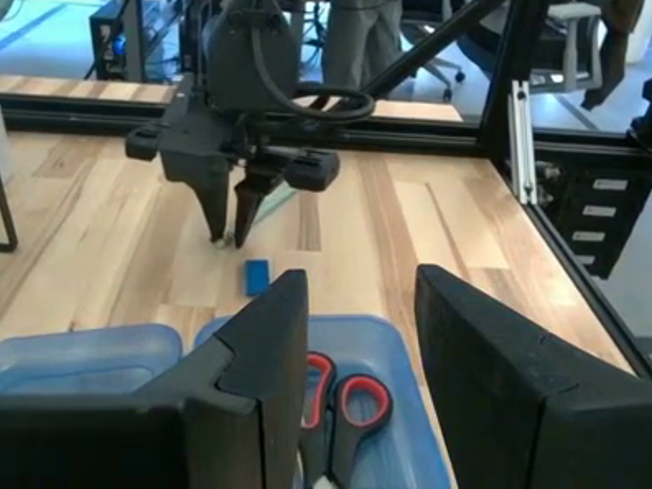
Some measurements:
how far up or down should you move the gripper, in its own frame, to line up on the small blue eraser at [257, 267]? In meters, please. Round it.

0.16 meters down

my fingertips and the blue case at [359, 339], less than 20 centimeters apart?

nope

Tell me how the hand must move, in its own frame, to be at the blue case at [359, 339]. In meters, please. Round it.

0.02 meters right, 0.17 meters down, 0.22 meters forward

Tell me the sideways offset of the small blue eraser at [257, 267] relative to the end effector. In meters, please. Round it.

0.06 meters left

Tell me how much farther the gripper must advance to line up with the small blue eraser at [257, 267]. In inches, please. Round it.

12 inches

